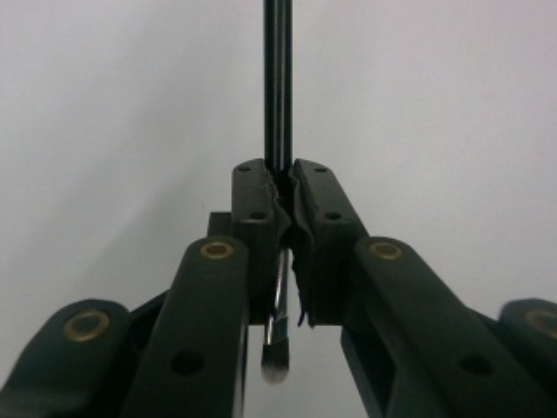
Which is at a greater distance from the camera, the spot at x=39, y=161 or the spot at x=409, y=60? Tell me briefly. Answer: The spot at x=409, y=60.
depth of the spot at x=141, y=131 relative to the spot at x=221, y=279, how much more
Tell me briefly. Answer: Estimated 8.1 cm.
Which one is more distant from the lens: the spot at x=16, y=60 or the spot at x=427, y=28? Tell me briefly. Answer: The spot at x=427, y=28, I'd say.
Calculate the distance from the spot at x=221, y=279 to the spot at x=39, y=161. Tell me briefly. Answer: Estimated: 11.7 cm.
